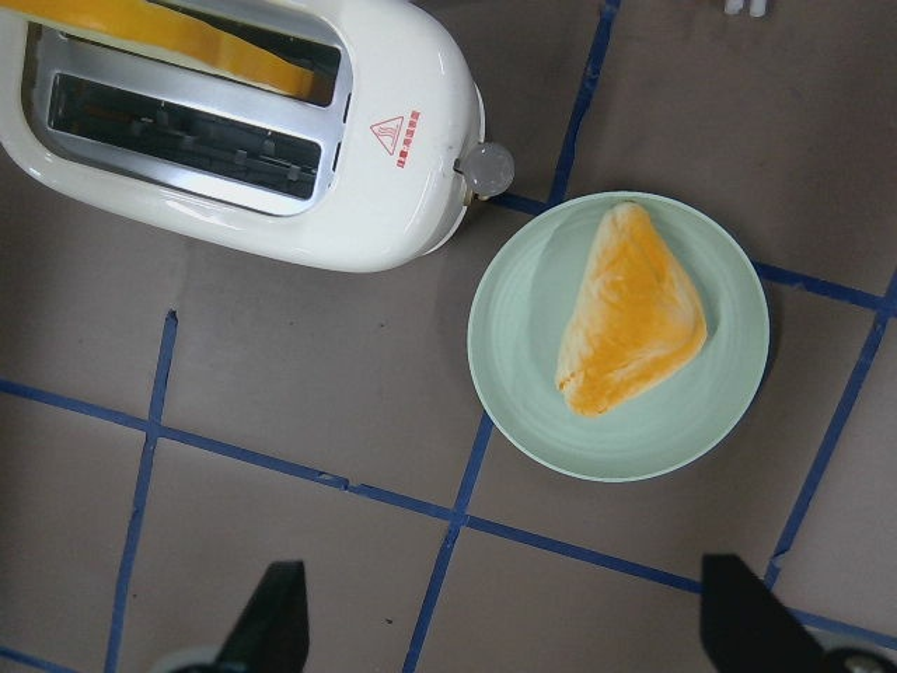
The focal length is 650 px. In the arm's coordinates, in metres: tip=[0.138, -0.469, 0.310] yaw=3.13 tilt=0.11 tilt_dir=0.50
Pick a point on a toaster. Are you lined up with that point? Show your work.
Toaster: at (353, 178)
Where the gripper would land: (508, 357)
Error right in the picture ~ -0.069 m
Error up in the picture ~ 0.110 m
Picture right, in the arm's axes = (cos(yaw), sin(yaw)) = (cos(3.13), sin(3.13)) = (-1.000, 0.012)
Picture up, in the arm's axes = (-sin(yaw), cos(yaw)) = (-0.012, -1.000)
Move = error right * picture right + error up * picture up = -0.069 * (-1.000, 0.012) + 0.110 * (-0.012, -1.000) = (0.068, -0.111) m
Goal = tip + move = (0.138, -0.469) + (0.068, -0.111) = (0.206, -0.580) m
Length of the move = sqrt(0.068**2 + (-0.111)**2) = 0.130 m
Lined up (within 0.02 m)? 0.130 >= 0.02, so no
